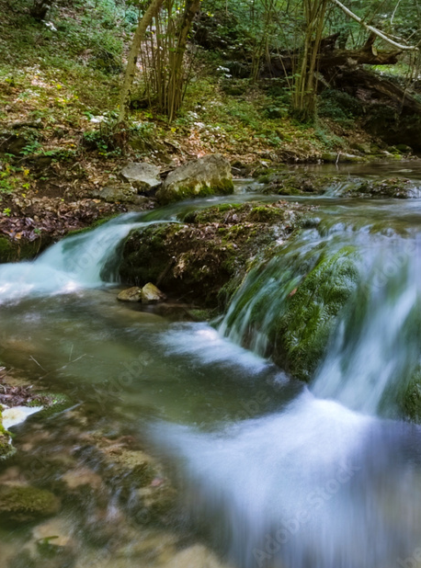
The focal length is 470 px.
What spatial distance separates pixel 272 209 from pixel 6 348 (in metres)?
3.45

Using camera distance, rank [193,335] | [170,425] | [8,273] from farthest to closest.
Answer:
[8,273], [193,335], [170,425]

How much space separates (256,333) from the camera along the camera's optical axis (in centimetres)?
469

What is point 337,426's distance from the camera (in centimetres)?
357

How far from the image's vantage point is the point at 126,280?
649 centimetres

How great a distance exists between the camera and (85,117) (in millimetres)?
8675

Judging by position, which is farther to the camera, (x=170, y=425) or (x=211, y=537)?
(x=170, y=425)

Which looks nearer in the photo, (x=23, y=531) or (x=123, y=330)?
(x=23, y=531)

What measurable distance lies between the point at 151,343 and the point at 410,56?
13509mm

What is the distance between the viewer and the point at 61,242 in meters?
6.92

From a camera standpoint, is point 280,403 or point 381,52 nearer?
point 280,403

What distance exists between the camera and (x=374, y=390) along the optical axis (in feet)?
12.3

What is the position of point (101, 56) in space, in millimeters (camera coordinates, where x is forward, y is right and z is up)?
(11565, -2766, 5784)

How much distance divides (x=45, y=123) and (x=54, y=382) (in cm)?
564

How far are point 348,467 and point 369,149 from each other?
10.7 m

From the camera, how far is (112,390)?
157 inches

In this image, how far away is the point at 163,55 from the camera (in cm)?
939

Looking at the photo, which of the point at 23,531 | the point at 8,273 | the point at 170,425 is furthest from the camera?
the point at 8,273

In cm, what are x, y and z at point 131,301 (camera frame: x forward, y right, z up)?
(585, -96, -19)

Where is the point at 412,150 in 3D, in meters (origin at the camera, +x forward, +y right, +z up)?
(12.59, 5.56, 3.69)

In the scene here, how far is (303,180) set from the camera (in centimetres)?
821

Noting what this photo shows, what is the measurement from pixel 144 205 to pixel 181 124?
316 centimetres

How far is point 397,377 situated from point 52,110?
757cm
